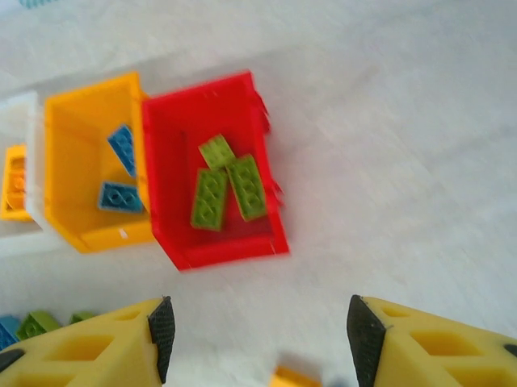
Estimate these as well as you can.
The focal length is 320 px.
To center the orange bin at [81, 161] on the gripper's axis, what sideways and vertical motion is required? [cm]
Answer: left by 21.0 cm, down by 5.9 cm
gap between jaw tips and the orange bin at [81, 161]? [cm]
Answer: 36.2 cm
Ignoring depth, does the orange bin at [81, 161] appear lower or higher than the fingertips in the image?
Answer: higher
